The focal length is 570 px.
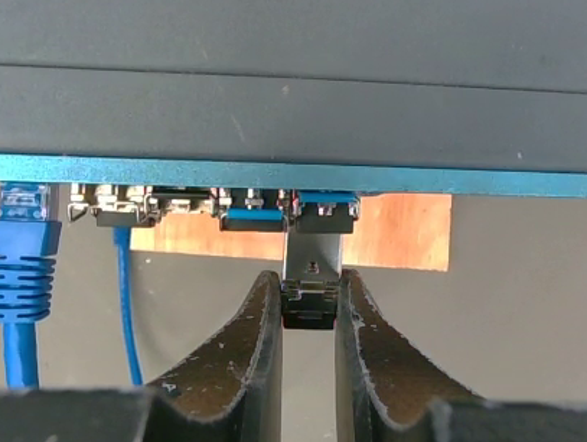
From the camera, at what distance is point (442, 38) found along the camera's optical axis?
10.5cm

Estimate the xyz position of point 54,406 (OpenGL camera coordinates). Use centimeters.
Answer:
(-1.4, -1.1, -3.5)

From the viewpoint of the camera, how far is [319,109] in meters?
0.103

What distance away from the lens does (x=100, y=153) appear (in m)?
0.101

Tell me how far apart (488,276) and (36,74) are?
0.373m

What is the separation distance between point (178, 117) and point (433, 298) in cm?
34.0

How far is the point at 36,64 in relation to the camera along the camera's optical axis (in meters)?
0.101

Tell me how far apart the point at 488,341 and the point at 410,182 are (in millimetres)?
345

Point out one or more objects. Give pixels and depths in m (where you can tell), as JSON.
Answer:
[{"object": "blue cable plug", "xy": [20, 236]}, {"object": "small metal plug", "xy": [310, 272], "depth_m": 0.137}]

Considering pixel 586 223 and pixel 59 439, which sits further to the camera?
pixel 586 223

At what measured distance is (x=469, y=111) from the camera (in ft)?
0.344

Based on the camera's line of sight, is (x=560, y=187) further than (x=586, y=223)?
No

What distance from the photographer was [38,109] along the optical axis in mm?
100

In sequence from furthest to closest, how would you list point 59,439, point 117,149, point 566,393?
point 566,393 > point 117,149 > point 59,439

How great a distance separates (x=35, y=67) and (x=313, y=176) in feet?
0.172

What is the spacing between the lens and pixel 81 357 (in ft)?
1.275

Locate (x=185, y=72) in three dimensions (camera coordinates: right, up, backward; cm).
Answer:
(-1.9, 2.7, -10.2)

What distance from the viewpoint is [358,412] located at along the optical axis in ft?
0.242
